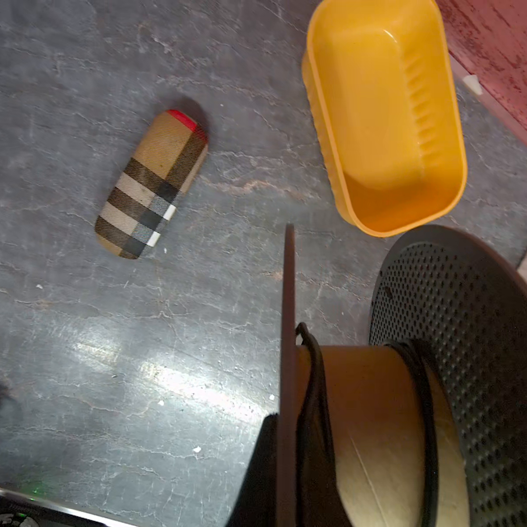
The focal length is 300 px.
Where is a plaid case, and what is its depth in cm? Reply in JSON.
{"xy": [168, 156], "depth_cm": 31.2}
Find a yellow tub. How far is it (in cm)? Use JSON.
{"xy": [376, 70], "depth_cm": 38.3}
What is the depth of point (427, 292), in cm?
13.1
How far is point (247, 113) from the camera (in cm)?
35.8
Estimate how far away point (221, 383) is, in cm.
39.4
